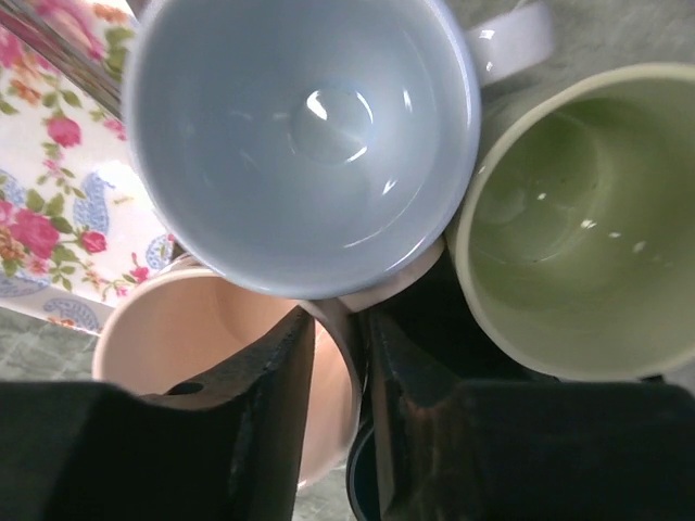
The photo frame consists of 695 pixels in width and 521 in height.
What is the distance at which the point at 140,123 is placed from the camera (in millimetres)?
104

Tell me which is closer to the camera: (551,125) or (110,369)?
(110,369)

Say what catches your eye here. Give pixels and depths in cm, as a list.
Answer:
- pink mug (186, 338): 17.9 cm
- glossy light blue mug (305, 142): 14.1 cm
- pale green mug (576, 217): 19.2 cm

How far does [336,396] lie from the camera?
154mm

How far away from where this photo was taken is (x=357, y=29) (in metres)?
0.11

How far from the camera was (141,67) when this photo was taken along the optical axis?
9.9cm

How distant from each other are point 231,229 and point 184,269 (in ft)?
0.07

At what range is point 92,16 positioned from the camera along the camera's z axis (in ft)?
0.60

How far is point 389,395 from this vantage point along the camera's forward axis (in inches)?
2.82

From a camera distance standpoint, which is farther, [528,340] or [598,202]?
[598,202]

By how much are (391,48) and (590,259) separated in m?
0.13

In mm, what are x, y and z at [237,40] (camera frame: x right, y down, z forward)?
(-31, -57, 111)

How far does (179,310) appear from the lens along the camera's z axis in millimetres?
172

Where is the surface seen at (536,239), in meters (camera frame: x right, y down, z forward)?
(0.085, -0.009, 0.199)

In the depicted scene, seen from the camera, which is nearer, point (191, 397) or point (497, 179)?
point (191, 397)

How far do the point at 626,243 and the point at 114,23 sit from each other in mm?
232

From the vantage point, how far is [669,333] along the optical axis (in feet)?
0.42

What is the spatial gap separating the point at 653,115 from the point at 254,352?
134mm
